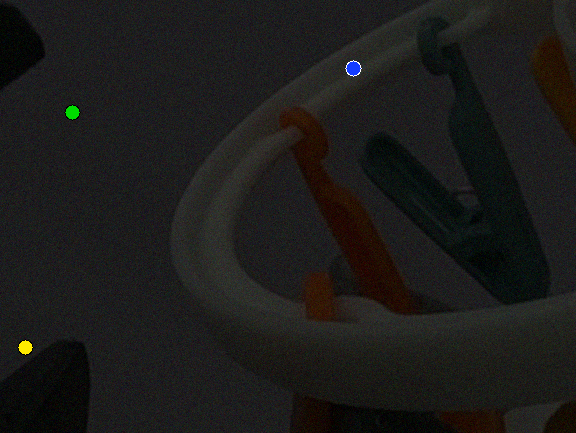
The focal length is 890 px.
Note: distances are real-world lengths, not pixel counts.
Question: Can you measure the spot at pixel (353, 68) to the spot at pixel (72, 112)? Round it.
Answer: The distance is about 33 cm.

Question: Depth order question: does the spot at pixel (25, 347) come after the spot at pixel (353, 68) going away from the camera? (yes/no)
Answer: Yes.

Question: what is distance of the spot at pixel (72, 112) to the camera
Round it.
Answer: The camera is 49 cm from the spot at pixel (72, 112).

